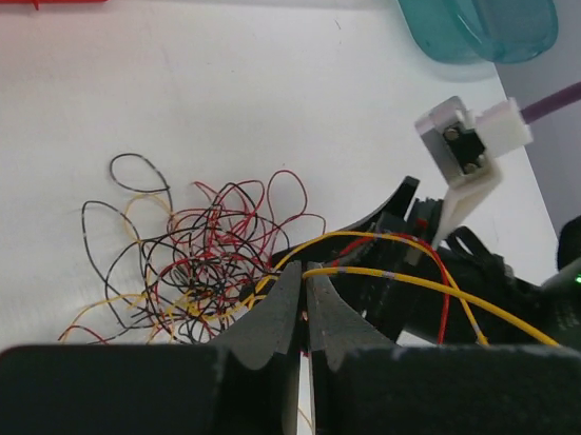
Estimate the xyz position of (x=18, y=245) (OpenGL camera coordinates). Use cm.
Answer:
(-18.8, -2.0, -28.4)

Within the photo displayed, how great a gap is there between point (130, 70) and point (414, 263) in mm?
291

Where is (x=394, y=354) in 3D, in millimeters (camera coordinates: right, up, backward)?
(8, -11, -32)

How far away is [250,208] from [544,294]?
24.1cm

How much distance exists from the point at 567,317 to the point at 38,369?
0.705 feet

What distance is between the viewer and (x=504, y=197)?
22.09 inches

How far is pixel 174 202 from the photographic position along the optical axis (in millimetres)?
342

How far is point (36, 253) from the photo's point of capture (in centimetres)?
28.8

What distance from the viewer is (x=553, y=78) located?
2.052 ft

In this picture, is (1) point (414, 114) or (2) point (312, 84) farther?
(1) point (414, 114)

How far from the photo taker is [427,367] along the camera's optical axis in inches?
1.22

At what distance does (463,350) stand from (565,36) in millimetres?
750

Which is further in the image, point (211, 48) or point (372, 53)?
point (372, 53)

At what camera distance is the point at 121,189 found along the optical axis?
12.79 inches

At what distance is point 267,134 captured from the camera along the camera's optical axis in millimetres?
401

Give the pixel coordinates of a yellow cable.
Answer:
(433,287)

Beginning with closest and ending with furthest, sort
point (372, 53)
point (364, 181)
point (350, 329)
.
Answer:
point (350, 329)
point (364, 181)
point (372, 53)

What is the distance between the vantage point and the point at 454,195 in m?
0.202
